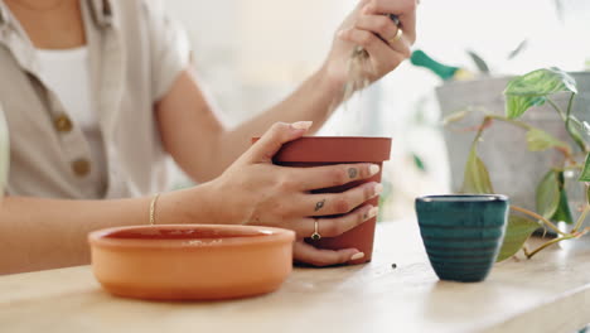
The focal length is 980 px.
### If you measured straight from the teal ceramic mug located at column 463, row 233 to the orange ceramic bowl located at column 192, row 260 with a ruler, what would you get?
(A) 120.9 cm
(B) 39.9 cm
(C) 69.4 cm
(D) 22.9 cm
D

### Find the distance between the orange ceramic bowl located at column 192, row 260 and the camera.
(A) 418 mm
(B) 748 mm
B

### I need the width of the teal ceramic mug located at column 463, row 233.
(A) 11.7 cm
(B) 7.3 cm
B

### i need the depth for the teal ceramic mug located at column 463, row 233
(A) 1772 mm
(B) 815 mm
B

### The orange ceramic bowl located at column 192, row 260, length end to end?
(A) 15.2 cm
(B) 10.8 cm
A

